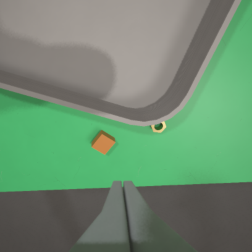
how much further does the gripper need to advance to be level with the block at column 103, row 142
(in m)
0.183
